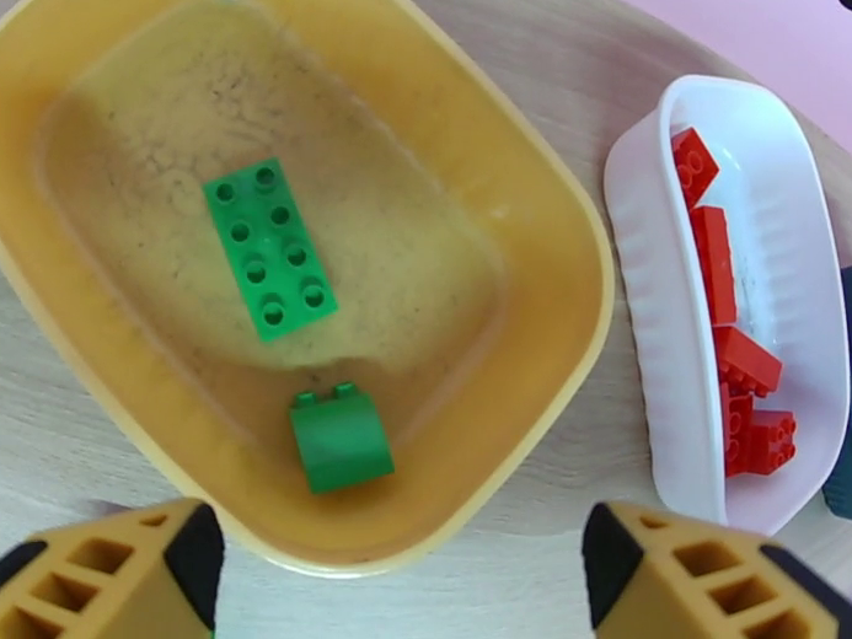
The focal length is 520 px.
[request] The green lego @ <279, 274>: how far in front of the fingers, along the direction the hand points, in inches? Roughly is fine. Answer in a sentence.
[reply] Looking down the gripper's axis, the fingertips are behind the green lego @ <279, 274> by 4 in.
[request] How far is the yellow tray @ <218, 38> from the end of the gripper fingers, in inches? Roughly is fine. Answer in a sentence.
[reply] The separation between the fingertips and the yellow tray @ <218, 38> measures 9 in.
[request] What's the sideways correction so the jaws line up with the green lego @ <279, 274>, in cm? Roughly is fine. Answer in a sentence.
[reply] Measured sideways from the fingers, the position of the green lego @ <279, 274> is 4 cm to the left.
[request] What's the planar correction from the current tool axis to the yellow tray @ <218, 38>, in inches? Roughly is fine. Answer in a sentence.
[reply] To center the yellow tray @ <218, 38> on the tool axis, the gripper moves 3 in to the left and 3 in up.
